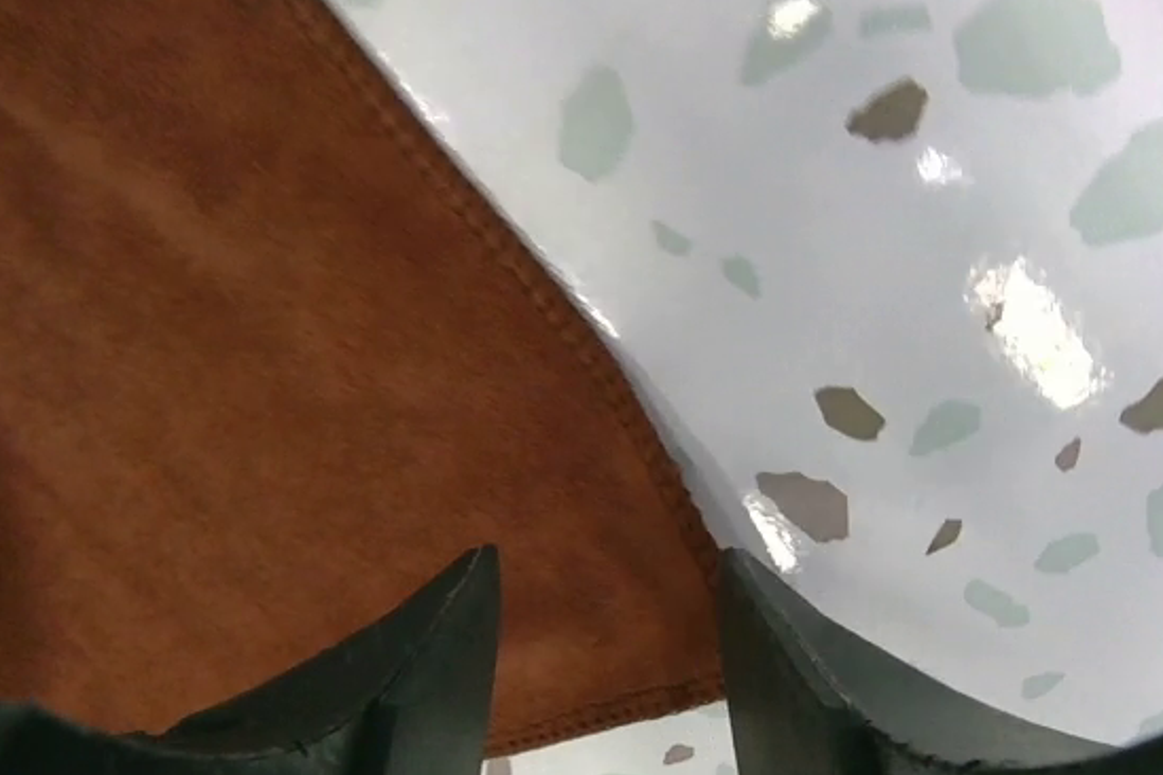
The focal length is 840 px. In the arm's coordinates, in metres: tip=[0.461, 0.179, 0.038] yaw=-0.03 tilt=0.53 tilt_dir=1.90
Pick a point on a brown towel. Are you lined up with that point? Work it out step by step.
Brown towel: at (251, 369)
Going straight down, the gripper lands at: (631, 512)
Error right in the image: about -0.083 m
Error up in the image: about 0.026 m
Image right, in the arm's axes = (cos(yaw), sin(yaw)) = (cos(-0.03), sin(-0.03)) = (1.000, -0.030)
Image up, in the arm's axes = (-sin(yaw), cos(yaw)) = (0.030, 1.000)
Move = error right * image right + error up * image up = -0.083 * (1.000, -0.030) + 0.026 * (0.030, 1.000) = (-0.082, 0.028) m
Goal = tip + move = (0.461, 0.179) + (-0.082, 0.028) = (0.379, 0.207) m
Length of the move = sqrt((-0.082)^2 + 0.028^2) = 0.087 m
Lined up (within 0.02 m)? 0.087 >= 0.02, so no
